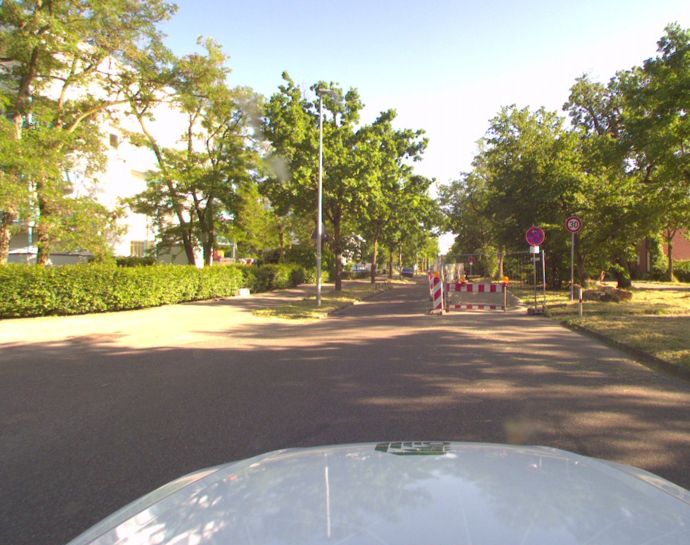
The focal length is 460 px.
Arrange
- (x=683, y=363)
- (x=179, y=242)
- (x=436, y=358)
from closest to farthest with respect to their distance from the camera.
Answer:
(x=683, y=363), (x=436, y=358), (x=179, y=242)

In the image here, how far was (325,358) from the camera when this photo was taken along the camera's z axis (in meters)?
8.09

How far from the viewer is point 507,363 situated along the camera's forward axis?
7038 millimetres

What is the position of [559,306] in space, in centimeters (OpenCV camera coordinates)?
(729, 114, 1469)

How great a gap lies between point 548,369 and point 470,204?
3881 cm

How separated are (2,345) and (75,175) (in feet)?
84.8

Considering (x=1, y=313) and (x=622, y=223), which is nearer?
(x=1, y=313)

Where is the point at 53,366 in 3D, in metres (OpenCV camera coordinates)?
(-4.91, 1.59, 8.73)

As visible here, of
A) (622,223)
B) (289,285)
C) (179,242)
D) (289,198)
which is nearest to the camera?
(622,223)

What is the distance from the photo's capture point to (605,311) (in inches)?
539

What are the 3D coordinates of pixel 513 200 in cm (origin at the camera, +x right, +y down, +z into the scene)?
(934, -386, 2422)

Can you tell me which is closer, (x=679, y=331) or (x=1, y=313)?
(x=679, y=331)

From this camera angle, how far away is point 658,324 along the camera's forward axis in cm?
999

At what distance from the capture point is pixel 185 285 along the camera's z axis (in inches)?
766

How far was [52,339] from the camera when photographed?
11756 mm

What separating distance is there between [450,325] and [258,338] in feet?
15.8

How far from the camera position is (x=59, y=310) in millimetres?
15538

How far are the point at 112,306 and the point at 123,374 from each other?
986cm

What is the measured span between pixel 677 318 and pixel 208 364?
1116 cm

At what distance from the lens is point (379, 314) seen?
16.1 metres

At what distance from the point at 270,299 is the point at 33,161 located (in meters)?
11.2

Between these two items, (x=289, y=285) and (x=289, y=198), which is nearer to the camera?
(x=289, y=198)

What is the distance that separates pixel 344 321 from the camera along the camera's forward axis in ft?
47.6
